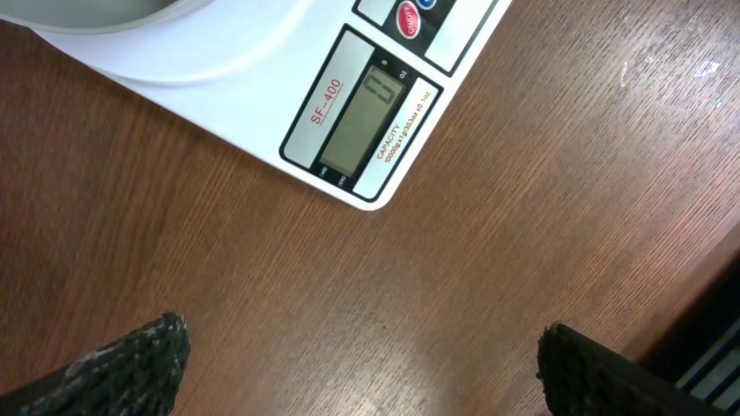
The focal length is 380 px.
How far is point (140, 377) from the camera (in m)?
0.078
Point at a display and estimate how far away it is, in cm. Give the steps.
Position in the image: (378, 93)
Endpoints: (336, 169), (388, 76)
Size in pixels = sqrt((388 - 336)**2 + (169 - 76)**2) = 107 px
True size ~ 5.1 cm
Depth = focal length * true size / size in pixels = 380 * 5.1 / 107 = 18.1 cm
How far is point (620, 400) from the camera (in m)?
0.068
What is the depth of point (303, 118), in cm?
17.7
